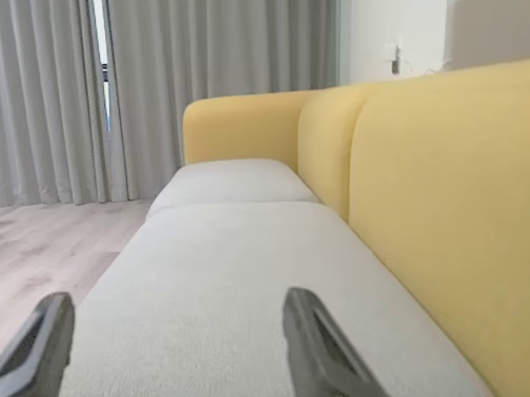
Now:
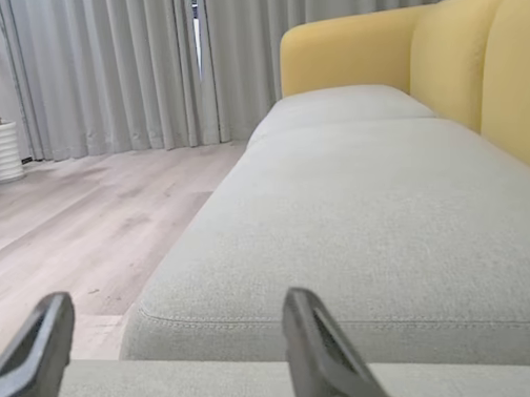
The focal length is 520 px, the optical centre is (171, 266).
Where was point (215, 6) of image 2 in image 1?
[124, 72]
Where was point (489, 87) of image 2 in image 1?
[355, 178]
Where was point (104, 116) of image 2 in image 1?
[12, 168]
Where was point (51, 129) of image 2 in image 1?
out of view
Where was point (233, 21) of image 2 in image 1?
[142, 87]
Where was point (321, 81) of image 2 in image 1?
[220, 151]
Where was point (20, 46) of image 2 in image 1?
out of view
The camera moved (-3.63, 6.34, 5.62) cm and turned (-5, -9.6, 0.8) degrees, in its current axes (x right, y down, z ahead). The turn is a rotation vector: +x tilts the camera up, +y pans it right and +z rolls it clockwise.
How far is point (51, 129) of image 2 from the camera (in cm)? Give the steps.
In image 1: out of view, so can't triangulate
Depth ≈ 386.1 cm
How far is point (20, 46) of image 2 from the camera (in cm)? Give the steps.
In image 1: out of view, so can't triangulate
Depth ≈ 369.3 cm
